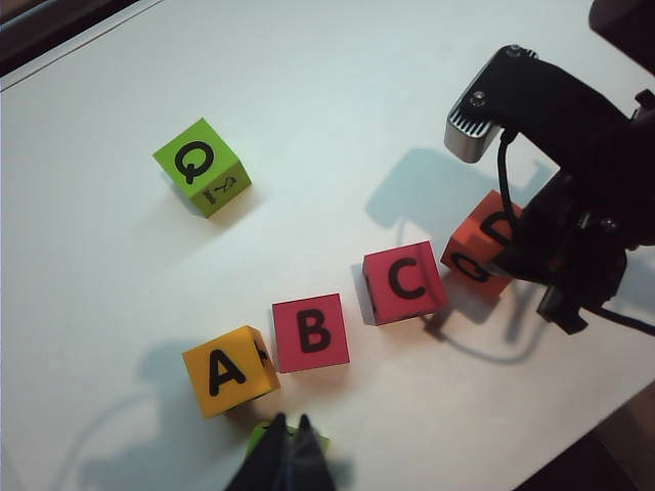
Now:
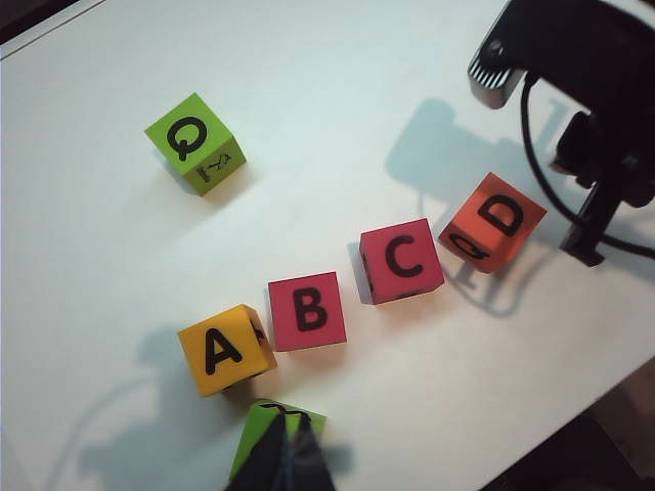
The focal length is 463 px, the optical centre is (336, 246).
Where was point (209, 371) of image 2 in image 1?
[212, 393]
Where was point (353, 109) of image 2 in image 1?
[356, 134]
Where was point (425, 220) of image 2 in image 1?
[427, 243]
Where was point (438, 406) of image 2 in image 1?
[441, 429]
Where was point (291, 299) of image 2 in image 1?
[294, 320]
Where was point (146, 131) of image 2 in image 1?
[154, 155]
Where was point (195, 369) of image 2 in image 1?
[199, 390]
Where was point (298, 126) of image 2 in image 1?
[302, 149]
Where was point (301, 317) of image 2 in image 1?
[304, 338]
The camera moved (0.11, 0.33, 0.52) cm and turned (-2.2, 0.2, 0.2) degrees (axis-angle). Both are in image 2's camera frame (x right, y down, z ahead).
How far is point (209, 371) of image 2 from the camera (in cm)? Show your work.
Same point in image 1: (212, 393)
Lens distortion: small
Corrected for the turn = (212, 393) rotated by (2.2, -0.2, -0.2) degrees = (212, 374)
Disparity in x = 212 − 209 = 3 px, too small to triangulate
Estimated depth ≈ 32.6 cm
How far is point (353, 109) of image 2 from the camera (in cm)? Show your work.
Same point in image 1: (356, 134)
Lens distortion: small
Corrected for the turn = (356, 134) rotated by (2.2, -0.2, -0.2) degrees = (354, 115)
Disparity in y = 115 − 109 = 6 px, too small to triangulate
Estimated depth ≈ 42.3 cm
